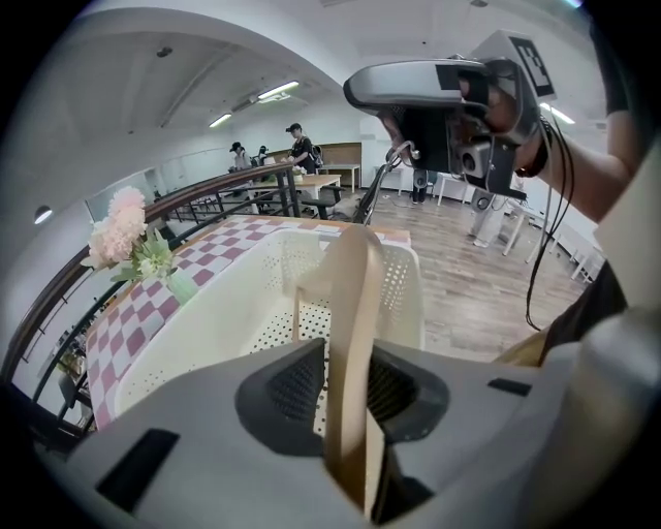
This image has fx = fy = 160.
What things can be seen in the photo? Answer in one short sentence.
There is a cream basket, a wooden object in the gripper, a checkered tabletop, pink and white flowers, a railing, another handheld device, and people in the background.
Work out how far point column 197, row 279 is from the camera's viewpoint. Measure in metres.
0.408
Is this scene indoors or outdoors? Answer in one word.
Indoors
Point column 313, row 231 is how far from the camera in metres?
0.283
Which one is deeper in the image, point column 386, row 196 or point column 224, row 307?
point column 386, row 196
Hey, which is nearer the camera, the cream perforated basket at column 227, row 310 or point column 342, row 158?
cream perforated basket at column 227, row 310
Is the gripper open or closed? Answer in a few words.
Closed on a wooden object
